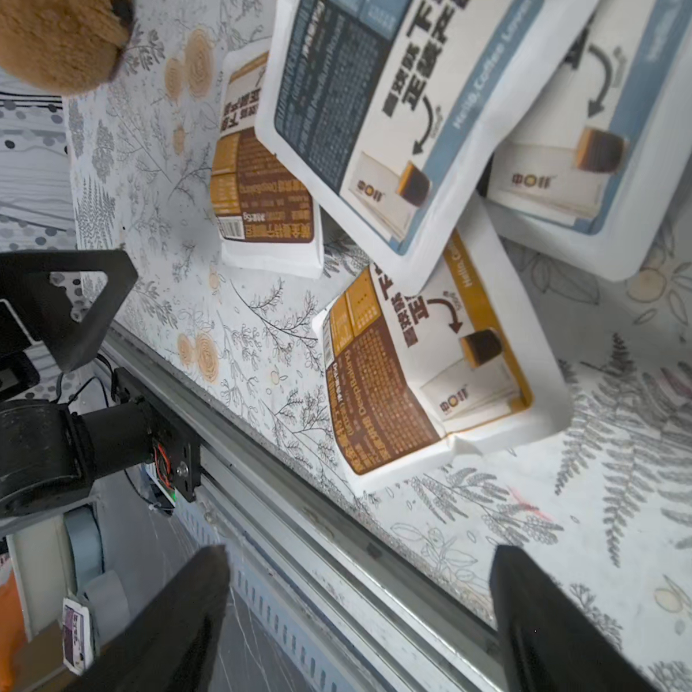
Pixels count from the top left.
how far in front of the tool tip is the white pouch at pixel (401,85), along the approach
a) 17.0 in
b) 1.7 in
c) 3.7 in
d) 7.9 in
c
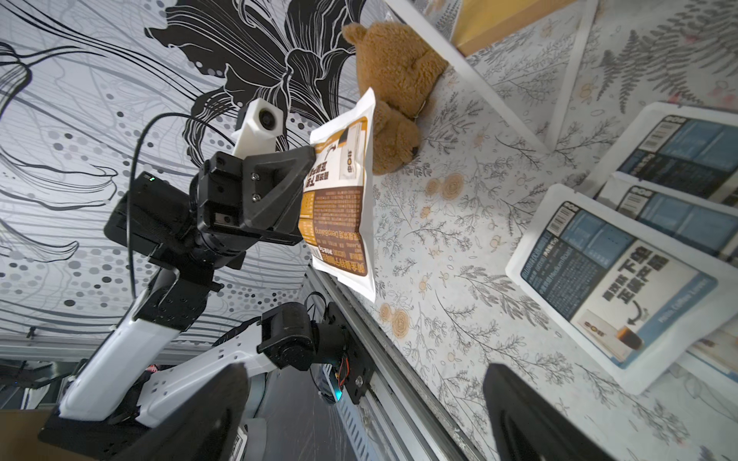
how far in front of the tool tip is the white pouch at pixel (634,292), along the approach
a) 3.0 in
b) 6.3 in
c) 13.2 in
a
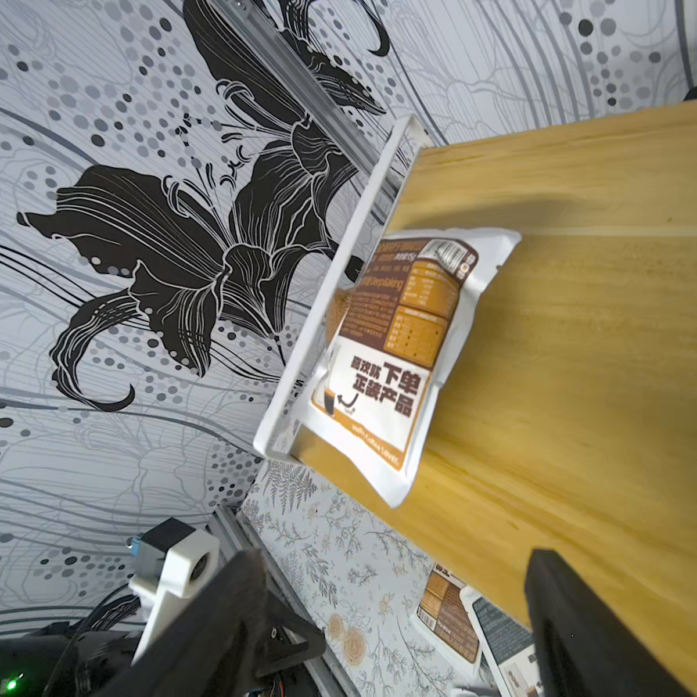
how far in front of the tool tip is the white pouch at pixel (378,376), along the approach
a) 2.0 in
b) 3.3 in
b
